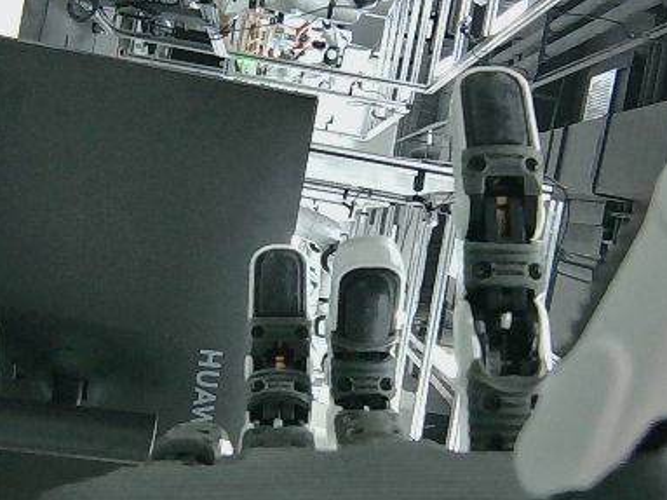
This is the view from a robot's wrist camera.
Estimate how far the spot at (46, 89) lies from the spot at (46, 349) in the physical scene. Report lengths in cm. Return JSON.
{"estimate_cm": 21.4}
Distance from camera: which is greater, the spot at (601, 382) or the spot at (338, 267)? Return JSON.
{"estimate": "spot at (338, 267)"}
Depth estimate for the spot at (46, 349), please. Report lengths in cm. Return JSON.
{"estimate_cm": 64.8}
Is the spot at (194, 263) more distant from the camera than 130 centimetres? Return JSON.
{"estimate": false}
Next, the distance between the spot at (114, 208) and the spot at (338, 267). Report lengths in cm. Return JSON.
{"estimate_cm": 40.2}
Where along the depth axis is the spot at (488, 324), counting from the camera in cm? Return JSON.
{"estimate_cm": 18.5}
